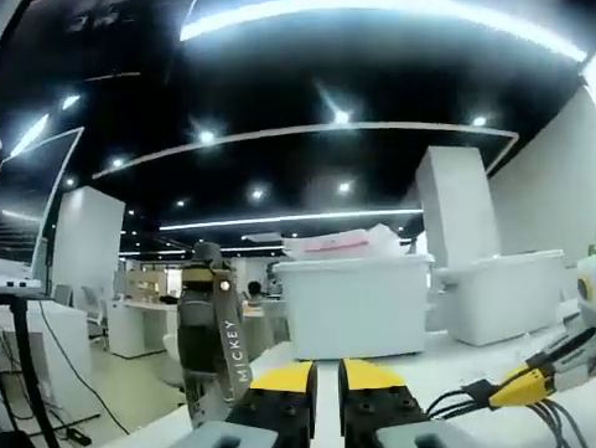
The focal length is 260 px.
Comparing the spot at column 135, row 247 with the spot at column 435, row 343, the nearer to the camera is the spot at column 435, row 343.
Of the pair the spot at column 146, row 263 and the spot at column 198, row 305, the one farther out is the spot at column 146, row 263.
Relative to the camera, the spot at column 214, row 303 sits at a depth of 22cm.
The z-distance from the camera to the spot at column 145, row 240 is 558cm.
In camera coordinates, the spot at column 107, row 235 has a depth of 371cm.
